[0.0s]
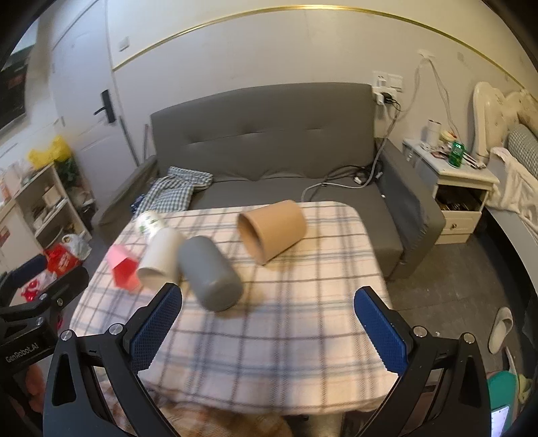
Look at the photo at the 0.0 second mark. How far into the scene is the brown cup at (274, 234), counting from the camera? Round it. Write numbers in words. thirty centimetres
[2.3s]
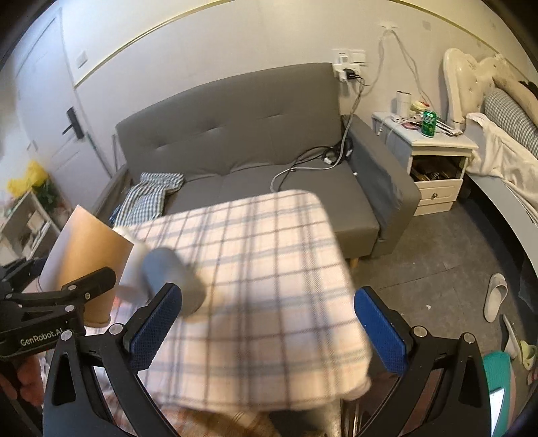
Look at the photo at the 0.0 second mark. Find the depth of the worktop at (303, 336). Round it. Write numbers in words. twenty-three centimetres
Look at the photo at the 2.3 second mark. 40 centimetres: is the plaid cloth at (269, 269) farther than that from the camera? no
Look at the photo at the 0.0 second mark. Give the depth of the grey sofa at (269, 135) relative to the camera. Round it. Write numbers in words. eighty-nine centimetres
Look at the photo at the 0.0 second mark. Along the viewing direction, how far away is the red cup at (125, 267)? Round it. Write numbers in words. thirty-one centimetres
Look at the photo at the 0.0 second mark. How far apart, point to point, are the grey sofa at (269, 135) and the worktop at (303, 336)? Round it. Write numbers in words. eighty-six centimetres
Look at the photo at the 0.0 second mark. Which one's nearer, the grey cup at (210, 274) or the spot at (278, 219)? the grey cup at (210, 274)
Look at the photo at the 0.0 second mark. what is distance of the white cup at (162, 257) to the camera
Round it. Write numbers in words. twenty-nine centimetres
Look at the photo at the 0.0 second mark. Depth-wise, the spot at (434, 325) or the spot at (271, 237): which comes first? the spot at (271, 237)
